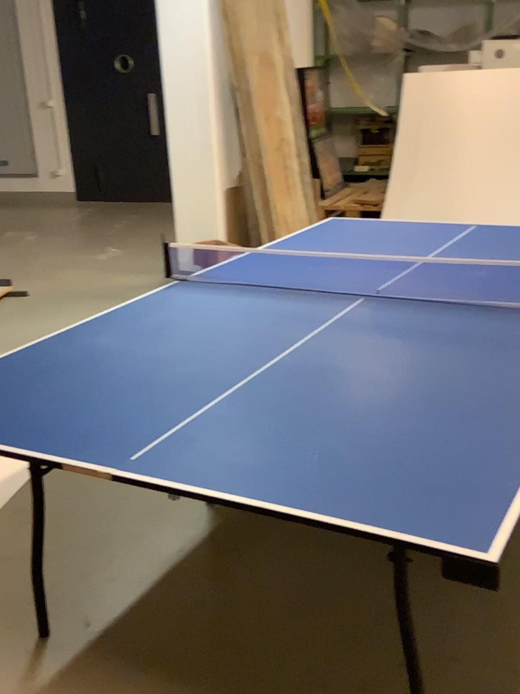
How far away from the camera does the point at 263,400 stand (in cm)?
195

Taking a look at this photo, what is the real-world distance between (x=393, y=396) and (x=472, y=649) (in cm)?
78

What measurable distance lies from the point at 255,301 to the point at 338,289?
275mm

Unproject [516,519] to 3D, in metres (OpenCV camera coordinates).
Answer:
(0.82, 0.55, 2.65)

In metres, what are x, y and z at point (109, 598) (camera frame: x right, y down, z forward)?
(-0.45, 0.75, 2.50)

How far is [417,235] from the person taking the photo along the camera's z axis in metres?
3.05

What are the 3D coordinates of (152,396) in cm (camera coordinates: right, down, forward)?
(-26, 12, 200)

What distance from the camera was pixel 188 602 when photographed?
247cm

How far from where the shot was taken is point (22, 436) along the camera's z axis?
1.80m

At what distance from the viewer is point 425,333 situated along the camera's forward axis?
2.35 m

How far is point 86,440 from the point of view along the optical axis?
5.82 feet

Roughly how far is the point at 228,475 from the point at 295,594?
1.02 metres

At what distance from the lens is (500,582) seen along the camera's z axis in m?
2.49

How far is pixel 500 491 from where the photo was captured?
1.47m

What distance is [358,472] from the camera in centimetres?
159
